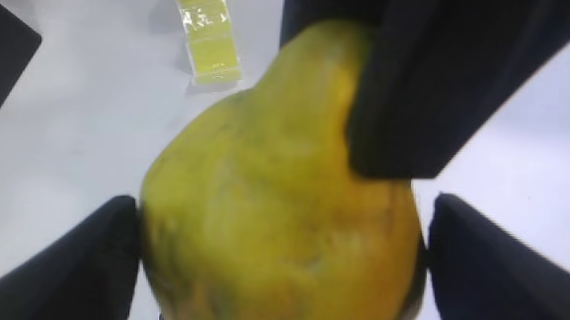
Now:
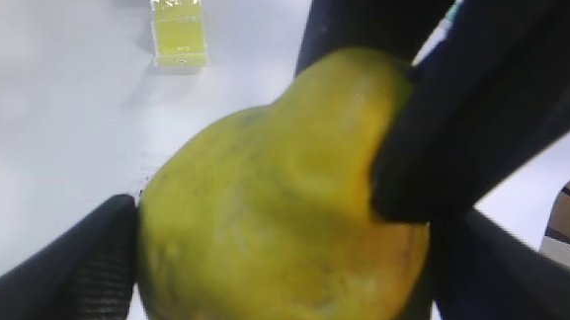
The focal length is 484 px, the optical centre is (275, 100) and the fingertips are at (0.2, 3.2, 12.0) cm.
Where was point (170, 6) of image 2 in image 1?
[202, 26]
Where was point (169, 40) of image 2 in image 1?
[204, 58]
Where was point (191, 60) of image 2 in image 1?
[226, 75]
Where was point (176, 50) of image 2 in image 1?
[212, 68]
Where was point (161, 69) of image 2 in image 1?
[199, 87]
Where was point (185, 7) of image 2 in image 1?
[215, 25]
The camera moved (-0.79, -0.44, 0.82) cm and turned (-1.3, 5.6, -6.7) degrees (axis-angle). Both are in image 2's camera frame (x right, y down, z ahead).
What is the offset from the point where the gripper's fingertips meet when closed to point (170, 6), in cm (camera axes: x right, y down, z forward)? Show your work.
Match in image 1: (202, 26)
Lens distortion: small
With the camera's turn undone = (202, 26) rotated by (1.3, -5.6, 6.7) degrees = (163, 2)
Shift in x = 163 - 170 = -7 px, too small to triangulate
Estimated depth ≈ 35.7 cm
Right of the camera = (x - centre x) × depth / focal length = (170 - 275) × 35.7 / 484 = -7.7 cm
Down from the camera = (y - centre y) × depth / focal length = (6 - 100) × 35.7 / 484 = -6.9 cm
Offset = (right, down, depth) - fingertips = (-7.7, -6.9, 35.7) - (0.2, 3.2, 12.0) = (-7.9, -10.1, 23.7) cm
If I closed now, would that point be between the fingertips? no
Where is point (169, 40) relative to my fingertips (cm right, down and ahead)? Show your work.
Match in image 1: (204, 58)
Lens distortion: small
With the camera's turn undone = (204, 58) rotated by (1.3, -5.6, 6.7) degrees = (161, 35)
Shift in x = 161 - 169 = -8 px, too small to triangulate
Estimated depth ≈ 34.9 cm
Right of the camera = (x - centre x) × depth / focal length = (169 - 275) × 34.9 / 484 = -7.6 cm
Down from the camera = (y - centre y) × depth / focal length = (40 - 100) × 34.9 / 484 = -4.3 cm
Offset = (right, down, depth) - fingertips = (-7.6, -4.3, 34.9) - (0.2, 3.2, 12.0) = (-7.8, -7.5, 22.9) cm
If I closed now, would that point be between the fingertips? no
